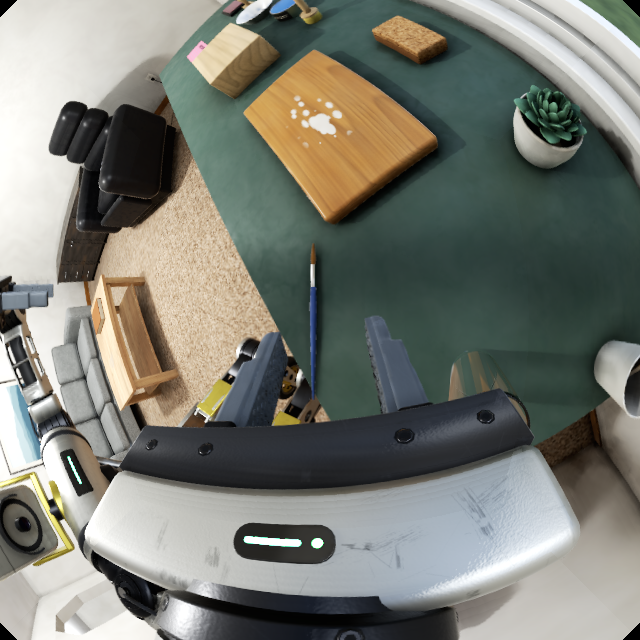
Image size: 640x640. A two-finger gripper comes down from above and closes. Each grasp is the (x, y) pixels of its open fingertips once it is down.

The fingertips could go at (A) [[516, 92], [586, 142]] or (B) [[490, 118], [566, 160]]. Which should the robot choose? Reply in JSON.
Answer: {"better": "A", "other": "slips"}

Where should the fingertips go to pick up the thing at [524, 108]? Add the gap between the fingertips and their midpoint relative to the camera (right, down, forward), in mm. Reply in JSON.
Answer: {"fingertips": [[515, 92], [585, 142]], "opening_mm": 90, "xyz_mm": [236, -208, 136]}

